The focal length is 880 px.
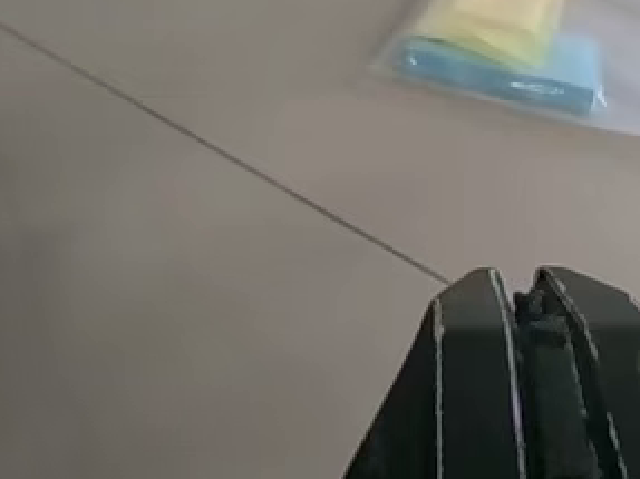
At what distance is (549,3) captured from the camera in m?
0.376

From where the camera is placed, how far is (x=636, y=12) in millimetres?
415

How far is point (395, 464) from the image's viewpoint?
0.219 ft

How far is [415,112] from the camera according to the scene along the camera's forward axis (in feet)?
1.057

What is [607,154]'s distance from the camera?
315 millimetres

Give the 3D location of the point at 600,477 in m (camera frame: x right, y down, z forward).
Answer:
(0.020, 0.017, 0.062)

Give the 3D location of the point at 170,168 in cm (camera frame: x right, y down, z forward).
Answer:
(-4.4, -2.2, 27.1)

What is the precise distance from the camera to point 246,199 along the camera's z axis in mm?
263

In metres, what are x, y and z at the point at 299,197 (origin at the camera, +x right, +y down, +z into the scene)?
(-0.005, -0.013, 0.267)

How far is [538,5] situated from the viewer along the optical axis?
1.216 ft

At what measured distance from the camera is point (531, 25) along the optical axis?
352 millimetres

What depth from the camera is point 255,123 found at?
0.298 meters
